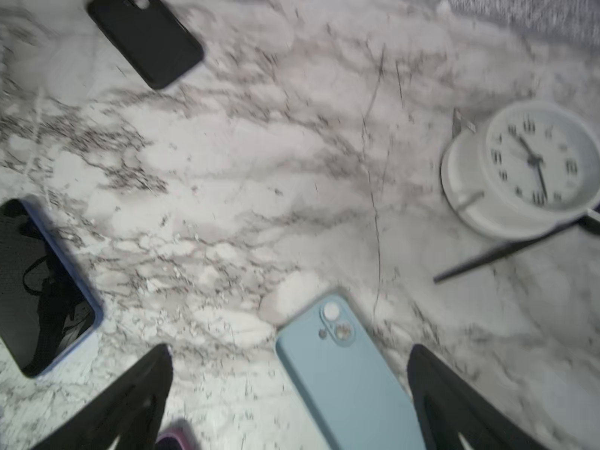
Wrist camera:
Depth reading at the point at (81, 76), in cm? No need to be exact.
around 27 cm

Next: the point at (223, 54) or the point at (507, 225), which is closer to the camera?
the point at (507, 225)

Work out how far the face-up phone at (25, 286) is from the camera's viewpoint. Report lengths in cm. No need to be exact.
around 22 cm

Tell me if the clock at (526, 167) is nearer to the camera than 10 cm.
no

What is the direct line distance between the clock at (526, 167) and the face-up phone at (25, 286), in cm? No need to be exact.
around 45 cm

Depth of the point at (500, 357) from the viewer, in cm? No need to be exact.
around 23 cm

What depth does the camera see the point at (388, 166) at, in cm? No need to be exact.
around 26 cm

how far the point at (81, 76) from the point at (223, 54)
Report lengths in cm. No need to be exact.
around 16 cm

